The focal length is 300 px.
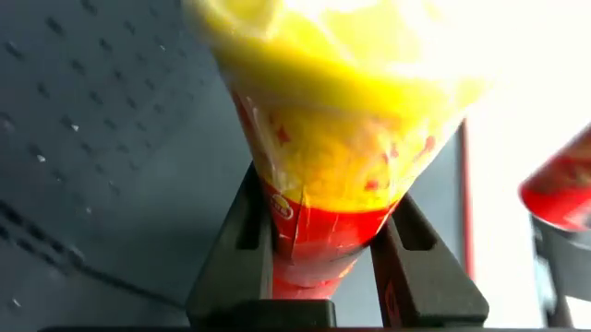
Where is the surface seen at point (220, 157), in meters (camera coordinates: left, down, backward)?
(0.071, -0.015, -0.294)

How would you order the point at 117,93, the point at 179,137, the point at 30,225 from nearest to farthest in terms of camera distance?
the point at 30,225 → the point at 117,93 → the point at 179,137

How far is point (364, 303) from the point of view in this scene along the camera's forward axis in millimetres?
223

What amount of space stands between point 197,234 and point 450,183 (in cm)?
23.6

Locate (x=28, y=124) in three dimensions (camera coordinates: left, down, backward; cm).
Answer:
(15.7, -2.9, -18.0)

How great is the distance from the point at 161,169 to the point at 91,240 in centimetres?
7.9

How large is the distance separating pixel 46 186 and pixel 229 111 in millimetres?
180

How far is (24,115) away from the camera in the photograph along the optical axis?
6.95 inches

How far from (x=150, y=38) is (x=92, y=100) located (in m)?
0.079

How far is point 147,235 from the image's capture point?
9.54 inches

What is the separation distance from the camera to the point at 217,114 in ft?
1.082

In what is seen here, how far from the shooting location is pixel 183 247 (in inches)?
9.43

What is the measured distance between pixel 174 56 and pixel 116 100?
8.4cm

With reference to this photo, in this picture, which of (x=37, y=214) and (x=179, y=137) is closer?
(x=37, y=214)

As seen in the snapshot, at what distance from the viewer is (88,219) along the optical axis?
237 millimetres

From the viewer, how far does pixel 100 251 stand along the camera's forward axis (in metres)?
0.231

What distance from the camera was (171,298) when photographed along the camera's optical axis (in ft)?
0.717

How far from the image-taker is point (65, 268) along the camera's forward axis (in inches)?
8.78

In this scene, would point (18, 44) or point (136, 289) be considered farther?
point (136, 289)

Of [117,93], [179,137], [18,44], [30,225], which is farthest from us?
[179,137]

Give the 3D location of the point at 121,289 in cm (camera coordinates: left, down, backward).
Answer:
(12.4, 8.3, -21.9)

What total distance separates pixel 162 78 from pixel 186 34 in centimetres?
5.6

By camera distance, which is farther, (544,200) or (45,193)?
(544,200)
